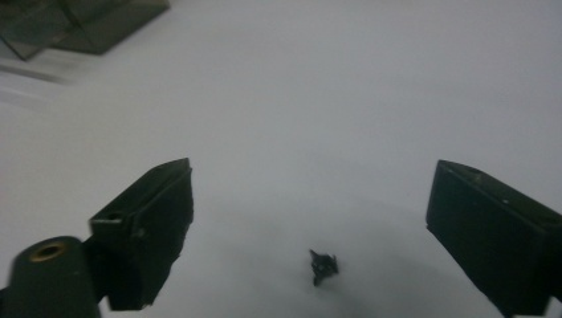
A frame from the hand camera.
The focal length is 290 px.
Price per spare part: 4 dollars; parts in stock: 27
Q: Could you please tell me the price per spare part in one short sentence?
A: Each spare part costs 4 dollars.
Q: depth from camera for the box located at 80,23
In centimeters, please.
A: It's roughly 30.2 cm from the lens.
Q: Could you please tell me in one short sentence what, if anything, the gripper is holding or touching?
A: The gripper isn't holding anything between its jaws.
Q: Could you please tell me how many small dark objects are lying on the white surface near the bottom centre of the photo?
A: Just one
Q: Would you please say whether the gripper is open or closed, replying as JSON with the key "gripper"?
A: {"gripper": "open"}
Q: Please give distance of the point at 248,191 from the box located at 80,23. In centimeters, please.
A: ~27.9 cm
